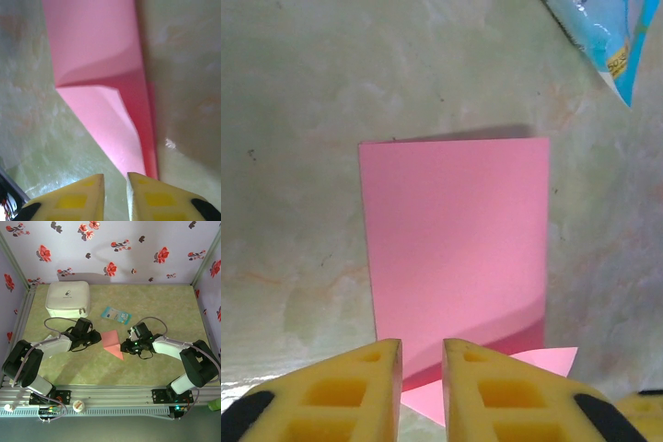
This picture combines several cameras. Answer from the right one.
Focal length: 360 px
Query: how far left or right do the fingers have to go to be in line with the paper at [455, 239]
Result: 0.6 in right
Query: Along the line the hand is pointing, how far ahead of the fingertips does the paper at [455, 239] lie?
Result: 2.8 in
